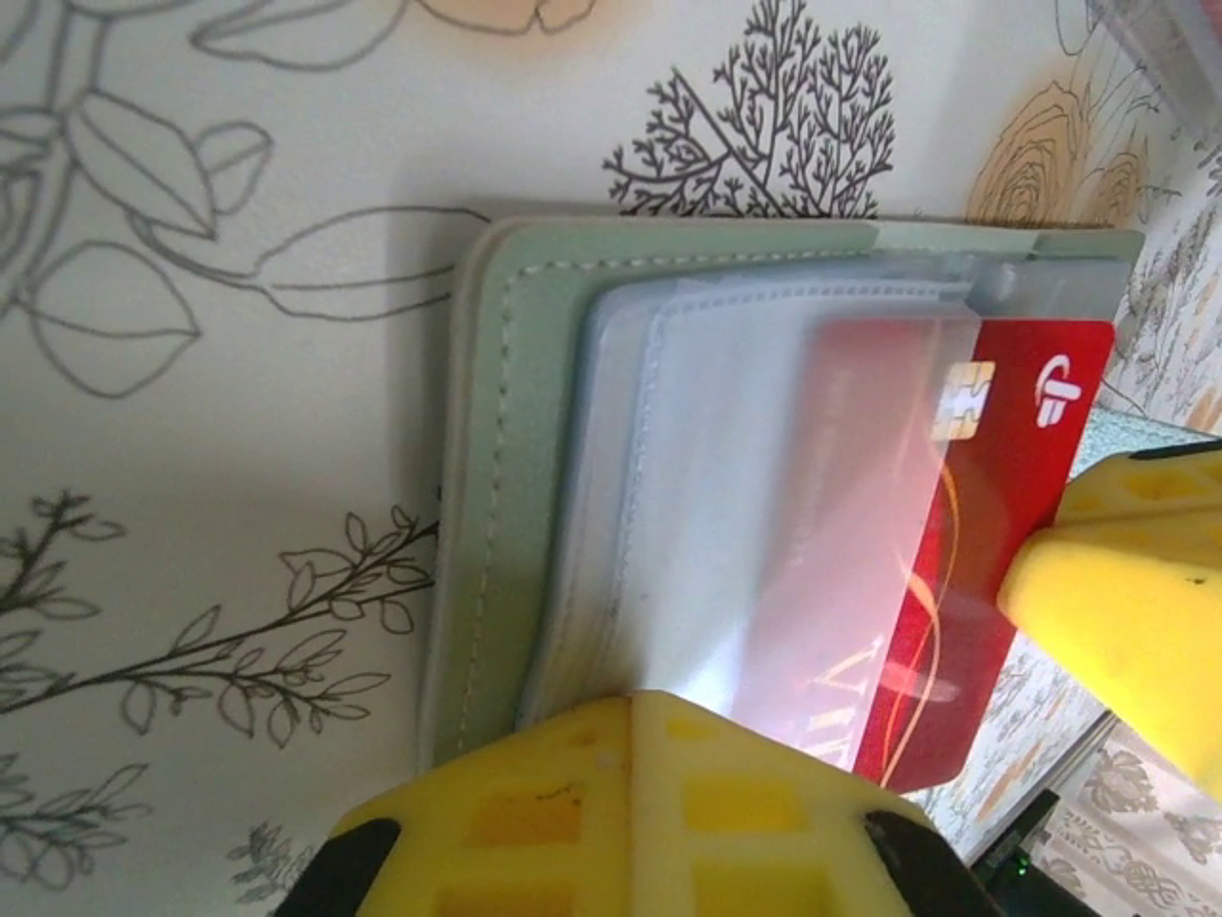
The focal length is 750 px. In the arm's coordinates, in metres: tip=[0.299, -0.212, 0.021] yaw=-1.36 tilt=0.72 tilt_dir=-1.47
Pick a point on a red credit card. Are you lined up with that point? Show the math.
Red credit card: at (1003, 476)
Where the gripper would land if lowered straight down: (590, 694)
Gap right in the image ~ 0.062 m
Gap up in the image ~ 0.018 m
Image right, in the arm's axes = (cos(yaw), sin(yaw)) = (cos(-1.36), sin(-1.36)) = (0.209, -0.978)
Image up, in the arm's axes = (-sin(yaw), cos(yaw)) = (0.978, 0.209)
Move = gap right * image right + gap up * image up = 0.062 * (0.209, -0.978) + 0.018 * (0.978, 0.209) = (0.031, -0.057) m
Target = tip + move = (0.299, -0.212) + (0.031, -0.057) = (0.330, -0.269) m
Length of the move = sqrt(0.031**2 + (-0.057)**2) = 0.065 m
Lined up (within 0.02 m)? 0.065 >= 0.02, so no
